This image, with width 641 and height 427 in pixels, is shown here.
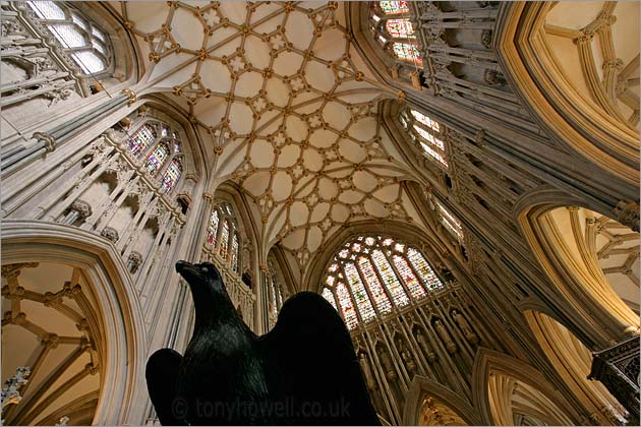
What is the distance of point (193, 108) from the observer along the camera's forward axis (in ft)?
44.4

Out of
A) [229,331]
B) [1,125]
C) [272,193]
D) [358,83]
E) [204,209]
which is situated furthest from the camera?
[272,193]

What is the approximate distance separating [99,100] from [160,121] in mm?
4055

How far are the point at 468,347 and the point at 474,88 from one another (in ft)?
28.0

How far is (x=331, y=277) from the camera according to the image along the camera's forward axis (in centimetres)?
1758

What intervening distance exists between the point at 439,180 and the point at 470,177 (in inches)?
119

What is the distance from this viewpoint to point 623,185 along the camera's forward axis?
15.4 feet

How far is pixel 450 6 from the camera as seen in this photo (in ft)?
25.4

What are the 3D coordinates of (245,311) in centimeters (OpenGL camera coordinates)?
(-236, -310, -1148)

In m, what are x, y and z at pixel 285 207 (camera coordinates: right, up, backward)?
(-1.62, 0.26, -16.75)

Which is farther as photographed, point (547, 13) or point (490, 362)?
point (490, 362)

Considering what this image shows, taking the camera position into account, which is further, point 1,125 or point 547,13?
point 547,13

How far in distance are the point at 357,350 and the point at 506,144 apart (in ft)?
32.4

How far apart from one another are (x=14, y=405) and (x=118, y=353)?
4.77 m

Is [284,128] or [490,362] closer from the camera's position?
[490,362]

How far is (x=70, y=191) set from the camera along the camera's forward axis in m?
6.57

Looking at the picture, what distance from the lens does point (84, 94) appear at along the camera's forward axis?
7.91 metres

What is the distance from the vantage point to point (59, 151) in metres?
6.36

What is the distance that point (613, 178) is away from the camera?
15.8ft

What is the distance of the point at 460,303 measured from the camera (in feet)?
43.9

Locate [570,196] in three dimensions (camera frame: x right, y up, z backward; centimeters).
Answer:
(403, 27, -587)

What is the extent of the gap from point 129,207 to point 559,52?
30.9ft

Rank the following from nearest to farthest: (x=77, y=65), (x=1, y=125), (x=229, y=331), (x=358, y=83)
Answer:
1. (x=229, y=331)
2. (x=1, y=125)
3. (x=77, y=65)
4. (x=358, y=83)
